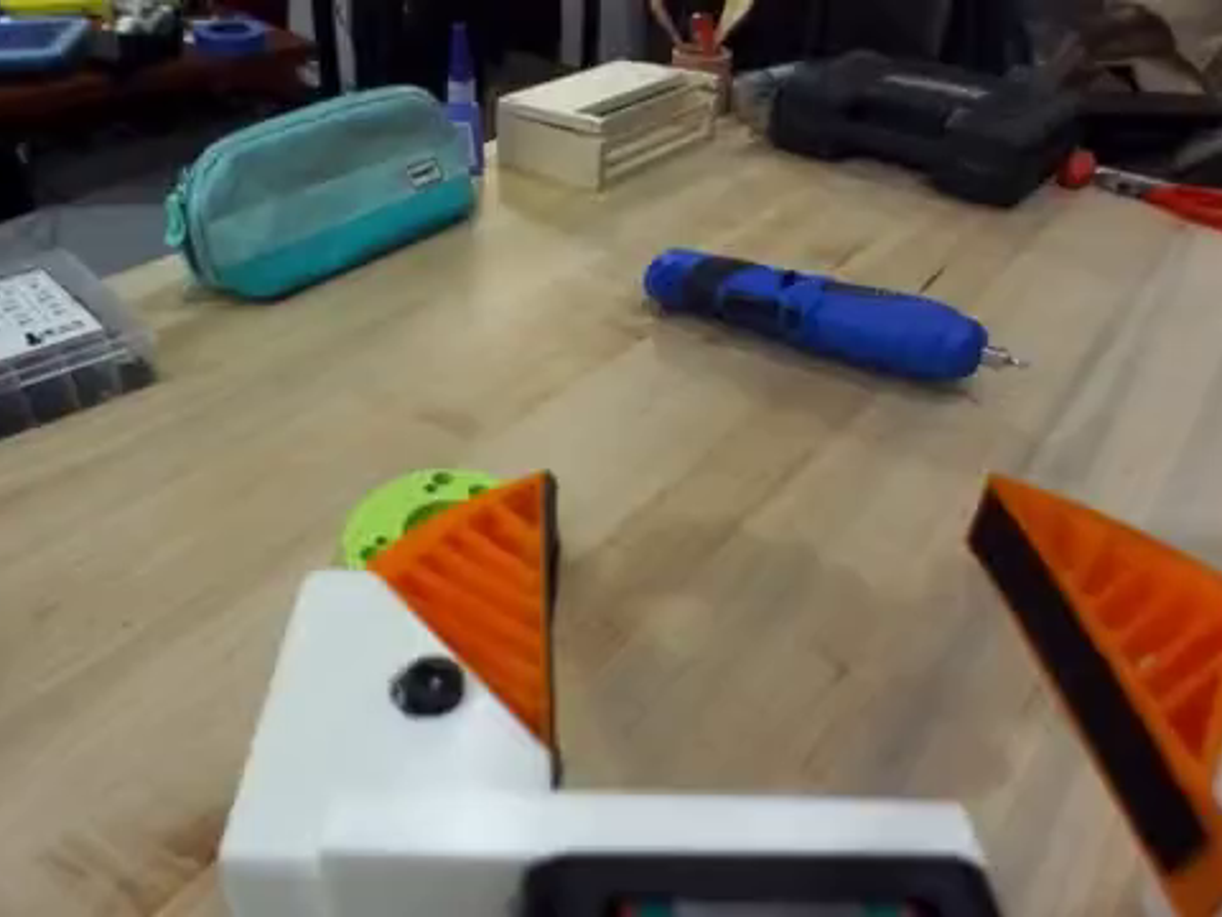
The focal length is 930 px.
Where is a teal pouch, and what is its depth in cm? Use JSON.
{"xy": [309, 177], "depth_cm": 61.5}
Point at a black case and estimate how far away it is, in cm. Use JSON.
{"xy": [933, 115], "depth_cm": 77.7}
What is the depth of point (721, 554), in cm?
42.7
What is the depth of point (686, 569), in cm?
41.8
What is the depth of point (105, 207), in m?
1.561
